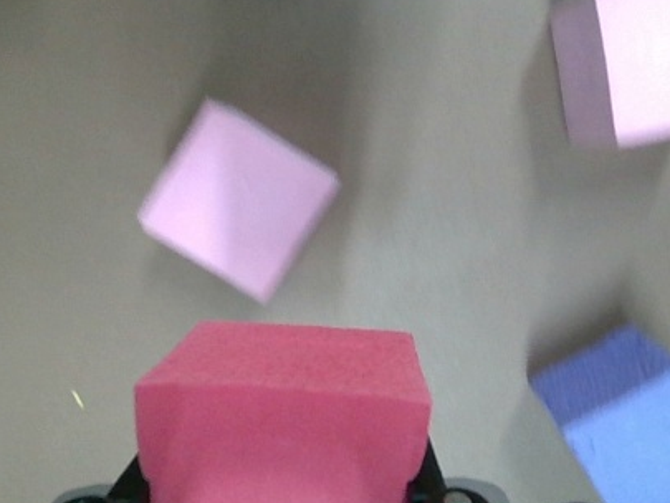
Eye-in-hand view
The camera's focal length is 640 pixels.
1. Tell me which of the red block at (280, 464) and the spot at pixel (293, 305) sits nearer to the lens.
the red block at (280, 464)
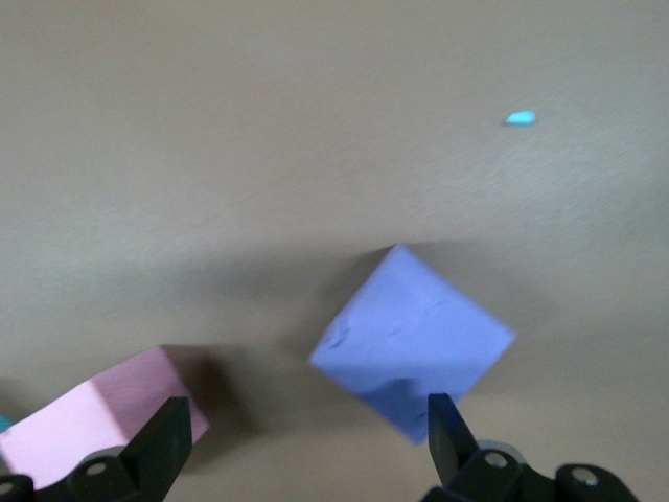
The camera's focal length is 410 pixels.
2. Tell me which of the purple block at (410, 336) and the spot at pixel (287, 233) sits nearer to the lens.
the purple block at (410, 336)
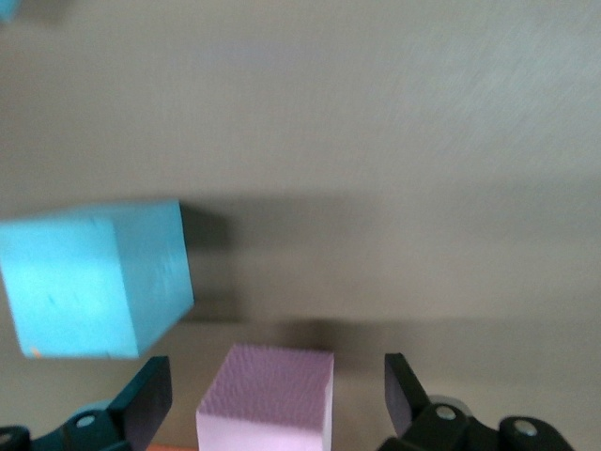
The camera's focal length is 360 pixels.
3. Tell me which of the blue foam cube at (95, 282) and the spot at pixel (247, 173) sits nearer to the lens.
the blue foam cube at (95, 282)
